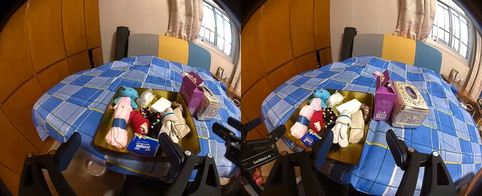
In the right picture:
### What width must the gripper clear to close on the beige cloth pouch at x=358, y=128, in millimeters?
approximately 42 millimeters

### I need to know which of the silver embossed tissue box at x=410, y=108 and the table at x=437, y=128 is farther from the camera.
the table

